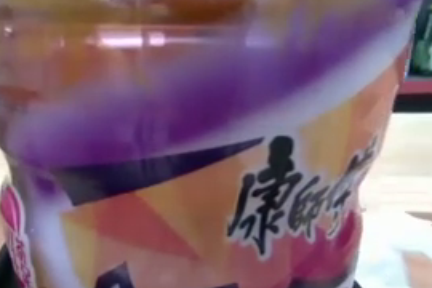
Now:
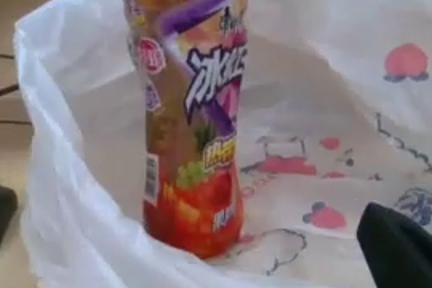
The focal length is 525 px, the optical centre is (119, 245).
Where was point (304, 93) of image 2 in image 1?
out of view
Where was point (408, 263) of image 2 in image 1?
on the gripper
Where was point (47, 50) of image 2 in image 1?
out of view
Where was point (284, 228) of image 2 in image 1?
out of view
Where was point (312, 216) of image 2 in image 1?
out of view
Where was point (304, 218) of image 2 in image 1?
out of view
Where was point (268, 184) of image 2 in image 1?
out of view
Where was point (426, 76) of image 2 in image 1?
out of view
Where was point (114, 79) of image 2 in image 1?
out of view
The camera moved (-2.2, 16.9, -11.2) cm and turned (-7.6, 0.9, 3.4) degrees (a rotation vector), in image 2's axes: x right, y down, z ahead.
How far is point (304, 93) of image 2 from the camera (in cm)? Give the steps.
Same point in image 1: out of view, so can't triangulate
Estimated depth ≈ 43.2 cm
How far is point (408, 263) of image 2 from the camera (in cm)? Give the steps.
Same point in image 1: it moves with the camera, so can't triangulate
Estimated depth ≈ 10.3 cm
